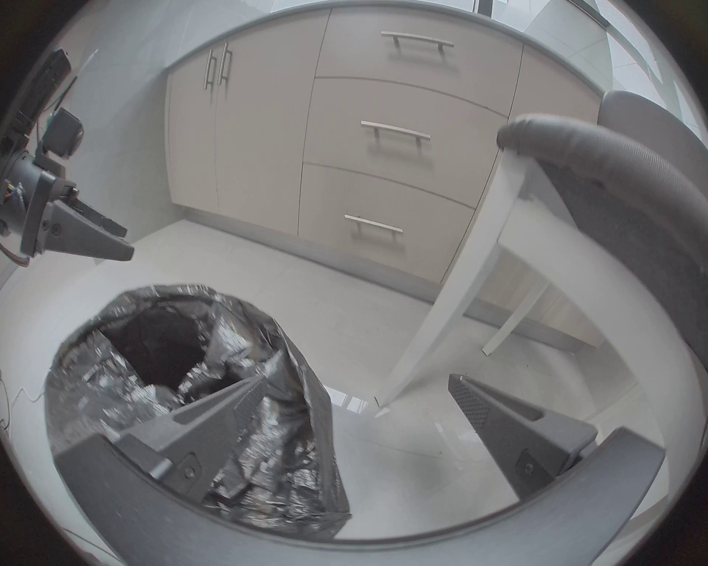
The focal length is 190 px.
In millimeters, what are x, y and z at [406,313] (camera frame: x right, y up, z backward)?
(158, -92, -564)

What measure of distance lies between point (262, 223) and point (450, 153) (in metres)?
0.584

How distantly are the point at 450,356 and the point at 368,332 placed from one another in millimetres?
233

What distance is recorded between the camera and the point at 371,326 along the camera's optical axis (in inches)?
19.66

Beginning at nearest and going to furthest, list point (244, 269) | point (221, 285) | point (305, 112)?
1. point (305, 112)
2. point (221, 285)
3. point (244, 269)

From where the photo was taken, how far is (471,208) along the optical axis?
15.30 inches

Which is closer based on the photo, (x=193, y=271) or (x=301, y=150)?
(x=301, y=150)

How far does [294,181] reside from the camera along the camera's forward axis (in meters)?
0.483

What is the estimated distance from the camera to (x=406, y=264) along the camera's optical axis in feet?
1.715

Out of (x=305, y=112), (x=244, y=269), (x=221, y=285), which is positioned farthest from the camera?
(x=244, y=269)

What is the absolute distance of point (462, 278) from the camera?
166mm

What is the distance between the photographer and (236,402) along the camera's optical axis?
0.198 feet

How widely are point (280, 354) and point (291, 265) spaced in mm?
555

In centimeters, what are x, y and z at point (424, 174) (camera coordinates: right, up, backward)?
(15.9, 24.7, -38.3)

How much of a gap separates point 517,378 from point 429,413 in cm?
33.9

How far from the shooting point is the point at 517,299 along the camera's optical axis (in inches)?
18.10

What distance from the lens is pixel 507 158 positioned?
0.340ft

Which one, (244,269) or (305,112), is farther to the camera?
(244,269)

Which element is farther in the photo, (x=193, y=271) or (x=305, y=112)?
(x=193, y=271)

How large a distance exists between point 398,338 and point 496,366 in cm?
31.7

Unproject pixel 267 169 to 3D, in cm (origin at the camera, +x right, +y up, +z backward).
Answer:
(-25.7, 33.6, -48.1)

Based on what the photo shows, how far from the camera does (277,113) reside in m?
0.381

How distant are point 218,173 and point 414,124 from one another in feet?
2.122
